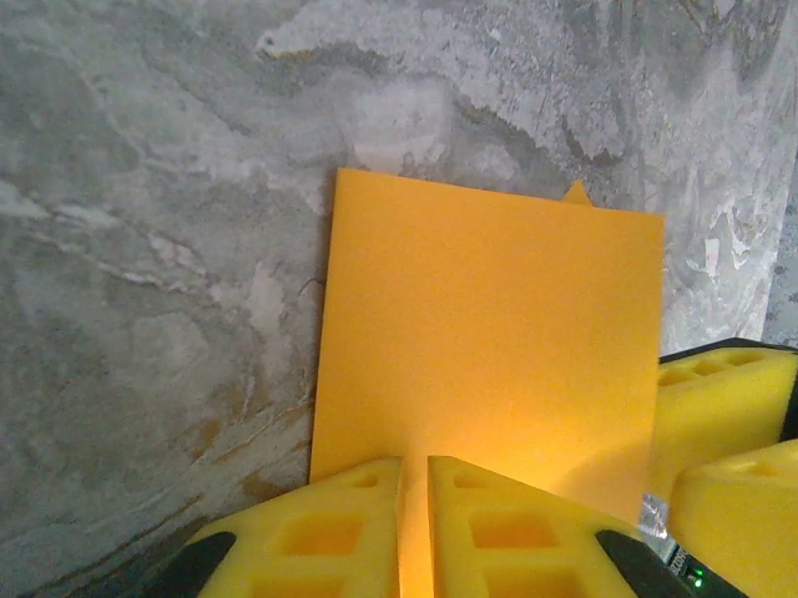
### From fingertips to the paper @ 491,318, what's the distance?
The gap is 0.036 m.

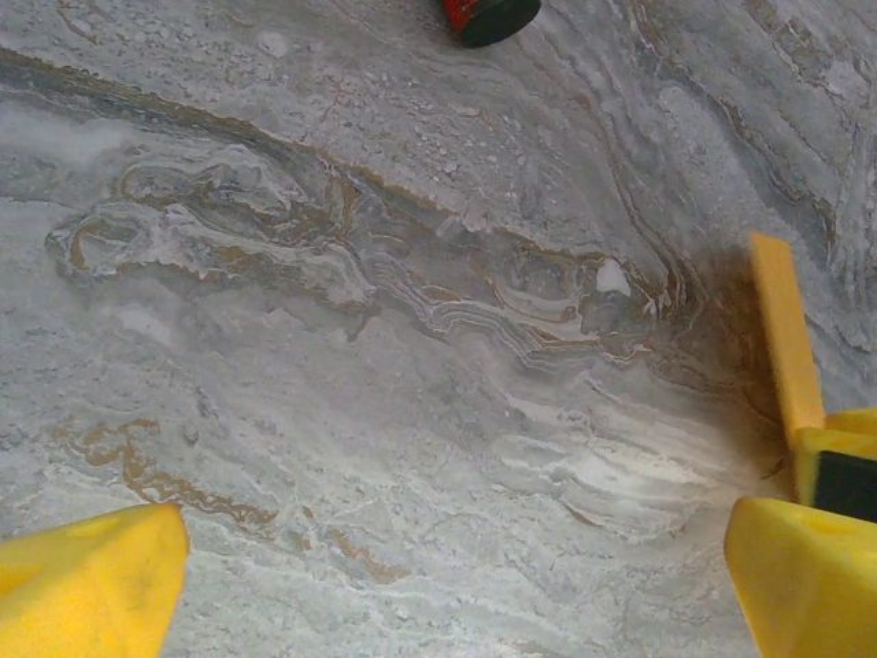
### From fingertips to the red cylinder, what's the distance?
The gap is 0.205 m.

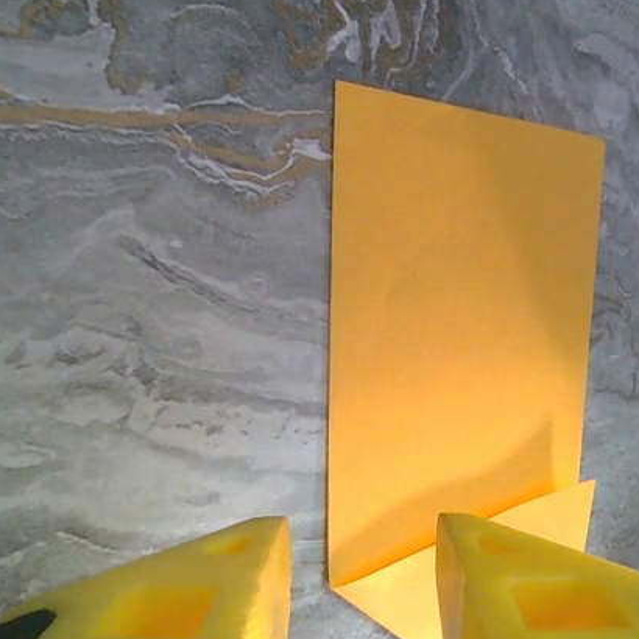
### From fingertips to the paper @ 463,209, what's the distance?
The gap is 0.083 m.

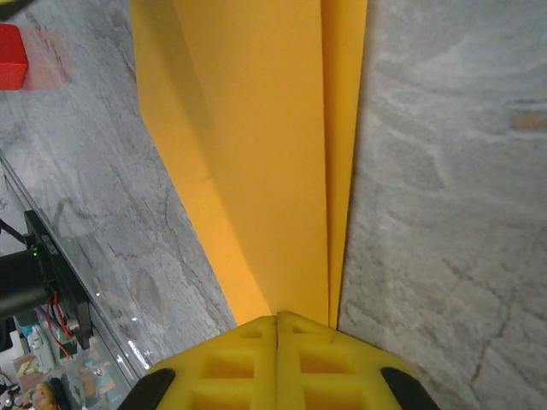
### From fingertips to the small red block, what's the distance?
The gap is 0.283 m.

